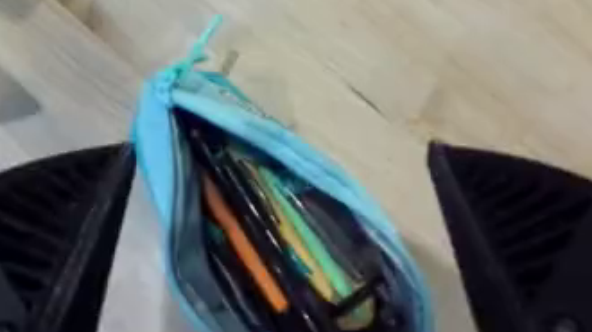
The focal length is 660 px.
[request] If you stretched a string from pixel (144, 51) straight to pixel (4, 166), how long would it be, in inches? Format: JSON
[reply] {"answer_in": 4.8}
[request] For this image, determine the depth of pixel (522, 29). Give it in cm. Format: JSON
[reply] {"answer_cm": 48.0}
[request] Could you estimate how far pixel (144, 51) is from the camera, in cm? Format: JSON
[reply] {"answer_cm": 45.6}
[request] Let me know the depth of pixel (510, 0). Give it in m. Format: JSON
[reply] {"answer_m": 0.484}
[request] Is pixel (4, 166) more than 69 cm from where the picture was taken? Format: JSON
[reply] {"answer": false}
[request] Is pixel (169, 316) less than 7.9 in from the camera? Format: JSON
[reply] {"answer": false}
